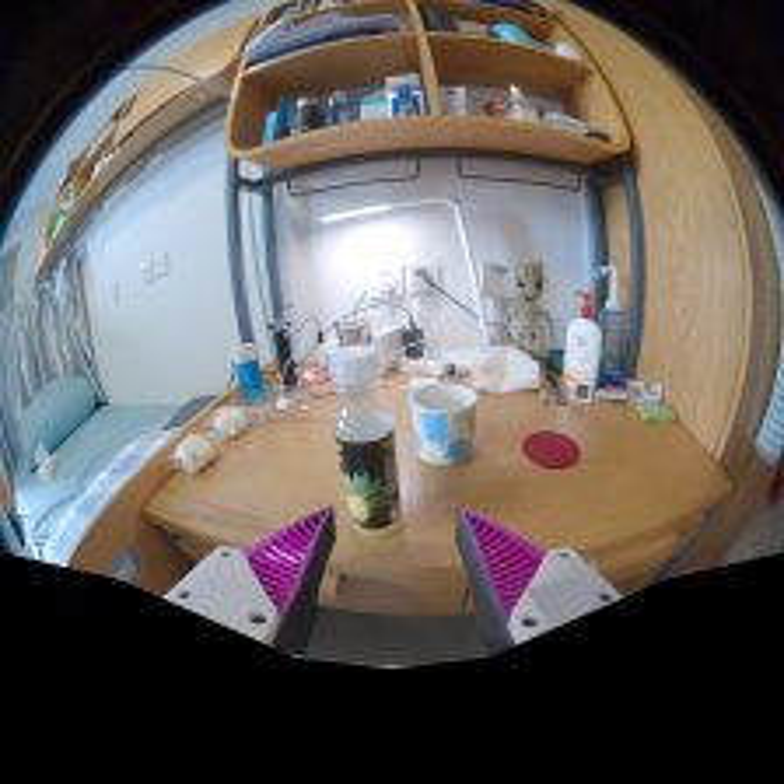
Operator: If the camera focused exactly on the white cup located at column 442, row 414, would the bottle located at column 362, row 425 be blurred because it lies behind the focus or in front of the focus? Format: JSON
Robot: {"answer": "in front of the focus"}
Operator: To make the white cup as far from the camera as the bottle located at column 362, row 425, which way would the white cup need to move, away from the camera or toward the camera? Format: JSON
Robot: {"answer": "toward the camera"}
